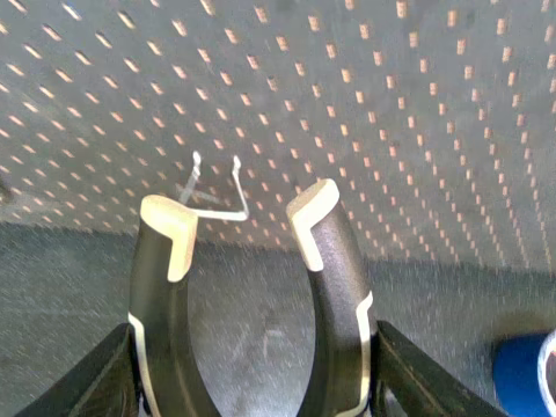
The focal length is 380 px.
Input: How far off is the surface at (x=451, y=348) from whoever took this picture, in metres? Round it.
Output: 0.37 metres
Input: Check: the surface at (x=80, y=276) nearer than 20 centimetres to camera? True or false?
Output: False
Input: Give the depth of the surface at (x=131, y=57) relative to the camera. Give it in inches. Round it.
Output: 8 inches
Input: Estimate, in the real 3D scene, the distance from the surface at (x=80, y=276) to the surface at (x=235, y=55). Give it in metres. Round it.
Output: 0.24 metres
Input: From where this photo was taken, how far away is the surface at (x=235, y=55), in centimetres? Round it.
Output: 20 centimetres
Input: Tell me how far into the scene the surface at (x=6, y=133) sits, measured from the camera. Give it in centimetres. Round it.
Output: 23 centimetres
